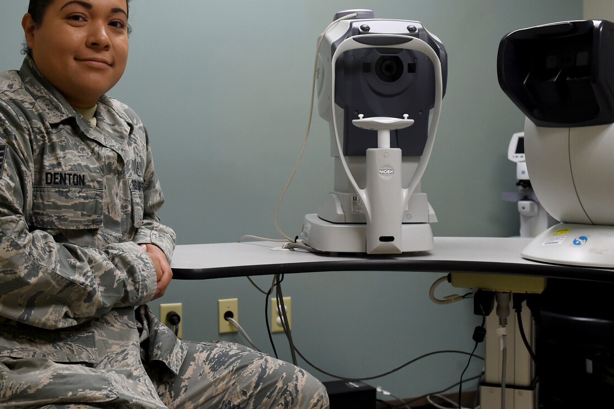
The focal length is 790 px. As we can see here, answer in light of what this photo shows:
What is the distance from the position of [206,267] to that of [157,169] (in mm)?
1052

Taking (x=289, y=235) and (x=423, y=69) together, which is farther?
(x=289, y=235)

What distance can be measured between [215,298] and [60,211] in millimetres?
1367

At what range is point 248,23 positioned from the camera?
8.81 feet

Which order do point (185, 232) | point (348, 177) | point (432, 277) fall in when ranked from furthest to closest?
1. point (432, 277)
2. point (185, 232)
3. point (348, 177)

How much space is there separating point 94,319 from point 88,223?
17cm

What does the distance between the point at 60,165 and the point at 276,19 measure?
1.53 m

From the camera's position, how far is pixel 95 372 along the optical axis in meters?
1.25

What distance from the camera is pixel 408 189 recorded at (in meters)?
1.77

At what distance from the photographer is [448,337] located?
10.2 ft

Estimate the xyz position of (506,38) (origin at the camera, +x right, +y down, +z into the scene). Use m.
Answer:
(0.44, -0.37, 1.76)

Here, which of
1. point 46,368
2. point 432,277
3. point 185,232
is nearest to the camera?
point 46,368

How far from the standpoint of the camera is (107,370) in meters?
1.29

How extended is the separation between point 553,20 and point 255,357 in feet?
7.45

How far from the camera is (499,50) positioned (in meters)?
1.78

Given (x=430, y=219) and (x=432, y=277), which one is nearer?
(x=430, y=219)

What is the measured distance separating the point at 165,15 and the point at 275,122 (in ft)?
1.71

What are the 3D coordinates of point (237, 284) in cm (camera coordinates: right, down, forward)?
(-24, 27, 270)

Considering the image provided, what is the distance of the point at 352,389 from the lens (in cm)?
269

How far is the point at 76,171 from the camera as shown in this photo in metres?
1.37

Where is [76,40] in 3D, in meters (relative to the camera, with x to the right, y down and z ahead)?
(-0.41, -0.29, 1.39)

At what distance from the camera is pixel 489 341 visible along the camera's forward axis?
72.8 inches

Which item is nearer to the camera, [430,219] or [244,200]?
[430,219]
